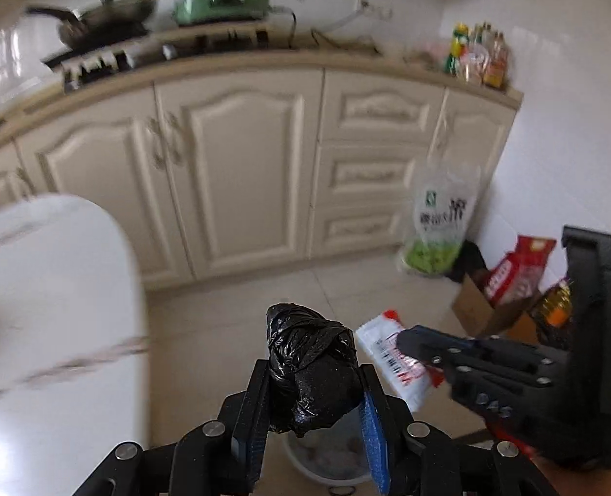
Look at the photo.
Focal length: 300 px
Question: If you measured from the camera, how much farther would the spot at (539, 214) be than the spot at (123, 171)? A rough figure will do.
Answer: 11 in.

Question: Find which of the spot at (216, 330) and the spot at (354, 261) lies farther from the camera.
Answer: The spot at (354, 261).

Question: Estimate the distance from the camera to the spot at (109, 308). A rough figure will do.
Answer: 8 in.

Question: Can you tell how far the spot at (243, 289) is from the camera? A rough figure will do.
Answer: 45 in.

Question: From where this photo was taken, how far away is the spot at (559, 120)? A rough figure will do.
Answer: 29 in.

